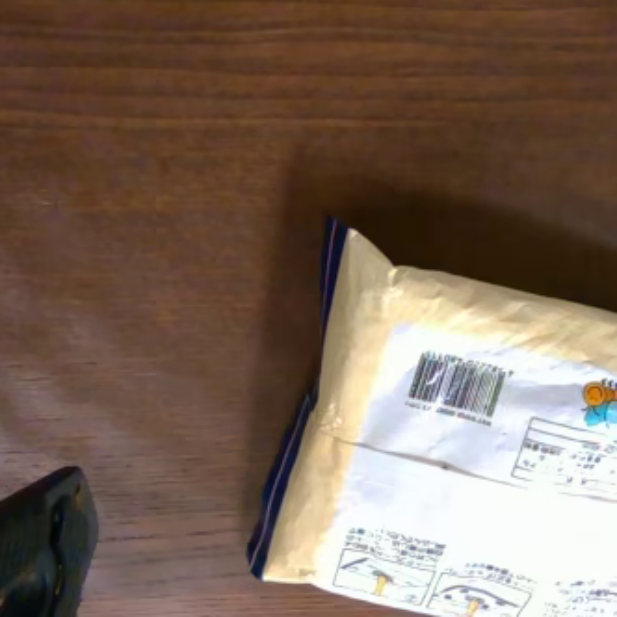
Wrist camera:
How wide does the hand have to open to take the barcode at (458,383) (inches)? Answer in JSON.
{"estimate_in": 0.6}
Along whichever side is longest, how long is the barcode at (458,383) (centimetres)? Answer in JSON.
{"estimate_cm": 2.5}
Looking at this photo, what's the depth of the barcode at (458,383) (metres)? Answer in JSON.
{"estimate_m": 0.171}
